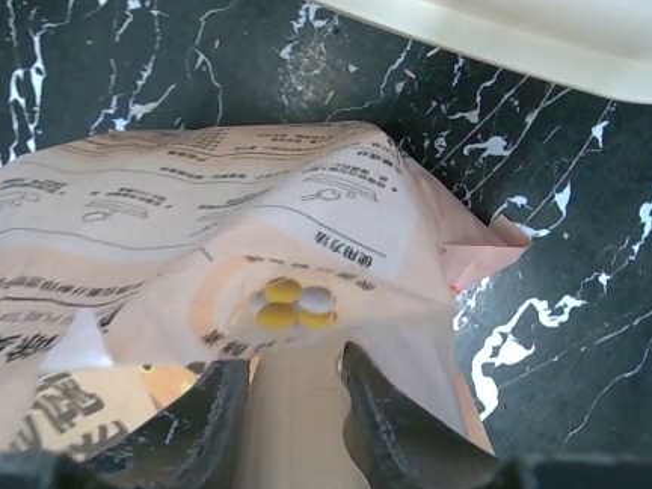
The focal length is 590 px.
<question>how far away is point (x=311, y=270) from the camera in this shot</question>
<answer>approx. 0.165 meters</answer>
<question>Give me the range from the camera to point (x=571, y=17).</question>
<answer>approx. 0.185 meters</answer>
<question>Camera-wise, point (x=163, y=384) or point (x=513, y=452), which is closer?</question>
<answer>point (x=163, y=384)</answer>
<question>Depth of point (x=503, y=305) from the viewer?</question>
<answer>approx. 0.315 meters</answer>
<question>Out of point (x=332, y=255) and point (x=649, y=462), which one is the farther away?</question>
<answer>point (x=332, y=255)</answer>
